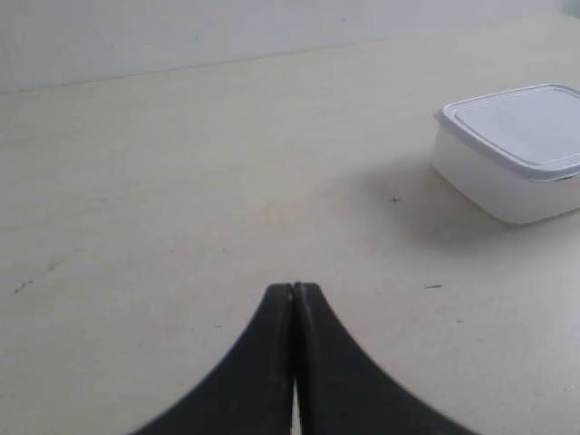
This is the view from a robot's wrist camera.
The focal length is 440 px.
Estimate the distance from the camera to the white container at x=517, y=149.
The white container sits about 15.0 in away.
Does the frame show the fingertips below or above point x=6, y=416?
The fingertips appear above point x=6, y=416 in the frame.
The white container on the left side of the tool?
no
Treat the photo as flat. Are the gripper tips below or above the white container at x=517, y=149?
The gripper tips appear below the white container at x=517, y=149 in the photo.
